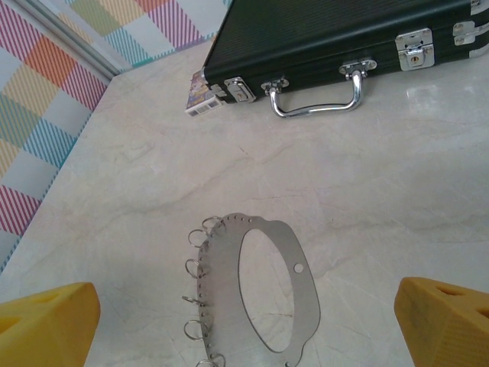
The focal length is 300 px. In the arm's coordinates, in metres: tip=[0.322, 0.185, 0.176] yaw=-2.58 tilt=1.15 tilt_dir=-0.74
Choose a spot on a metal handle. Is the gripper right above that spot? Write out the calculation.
Metal handle: pixel (319, 109)
Where the gripper would land: (367, 350)
Gap right in the picture ≈ 0.008 m (measured in the arm's xy plane; from this camera angle, the point appears left of the landing spot)
Gap up in the picture ≈ 0.227 m
Picture right, in the arm's axes = (cos(yaw), sin(yaw)) = (cos(-2.58), sin(-2.58)) = (-0.846, -0.533)
Picture up, in the arm's axes = (-sin(yaw), cos(yaw)) = (0.533, -0.846)
Move = gap right · picture right + gap up · picture up = 0.008 · (-0.846, -0.533) + 0.227 · (0.533, -0.846) = (0.114, -0.196) m
Target = tip + move = (0.322, 0.185) + (0.114, -0.196) = (0.436, -0.011) m
Length of the move = √(0.114² + (-0.196)²) = 0.227 m
Lined up (within 0.02 m)? 0.227 ≥ 0.02, so no
